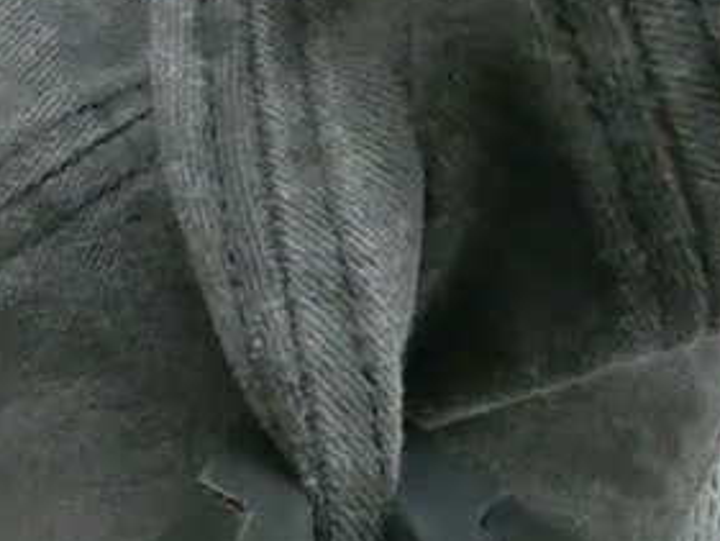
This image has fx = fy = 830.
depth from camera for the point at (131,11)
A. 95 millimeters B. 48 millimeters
A
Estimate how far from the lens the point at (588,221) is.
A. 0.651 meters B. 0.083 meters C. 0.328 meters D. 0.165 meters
B
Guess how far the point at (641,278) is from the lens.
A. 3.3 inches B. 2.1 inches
A
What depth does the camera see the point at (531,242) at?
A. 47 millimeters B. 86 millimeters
B
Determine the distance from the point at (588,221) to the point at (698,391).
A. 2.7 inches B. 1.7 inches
B
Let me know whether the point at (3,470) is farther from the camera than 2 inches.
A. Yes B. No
A
